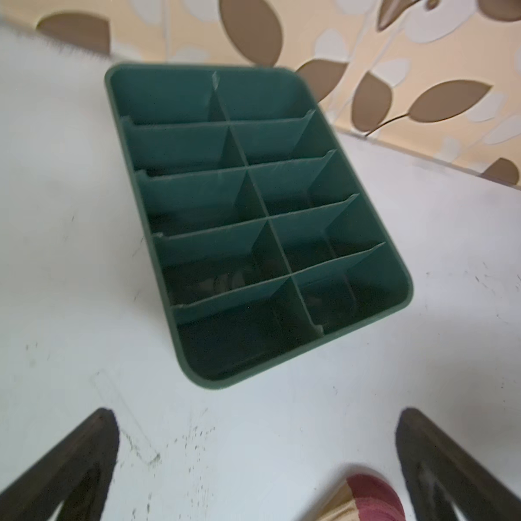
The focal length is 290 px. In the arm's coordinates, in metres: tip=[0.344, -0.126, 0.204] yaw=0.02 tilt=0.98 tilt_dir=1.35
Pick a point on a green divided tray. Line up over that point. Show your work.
Green divided tray: pixel (257, 226)
Where the gripper would land: (183, 423)
Offset right in the image ≈ 0.048 m
Offset up in the image ≈ 0.164 m
Image right, in the arm's axes = (cos(yaw), sin(yaw)) = (cos(0.02), sin(0.02)) = (1.000, 0.020)
Image up, in the arm's axes = (-sin(yaw), cos(yaw)) = (-0.020, 1.000)
Move = offset right · image right + offset up · image up = 0.048 · (1.000, 0.020) + 0.164 · (-0.020, 1.000) = (0.045, 0.165) m
Goal = tip + move = (0.344, -0.126) + (0.045, 0.165) = (0.389, 0.039) m
Distance to move = √(0.045² + 0.165²) = 0.171 m
Lined up before moving (within 0.02 m)? 0.171 ≥ 0.02, so no
